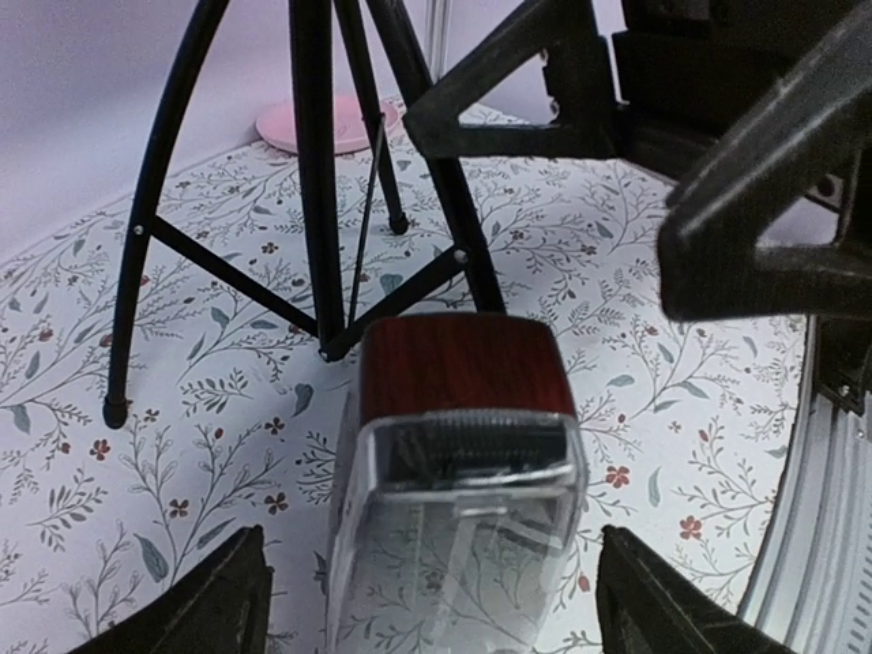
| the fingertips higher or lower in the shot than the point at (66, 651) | Higher |
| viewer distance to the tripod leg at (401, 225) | 43.3 centimetres |
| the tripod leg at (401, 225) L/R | Left |
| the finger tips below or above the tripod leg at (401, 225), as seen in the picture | Below |
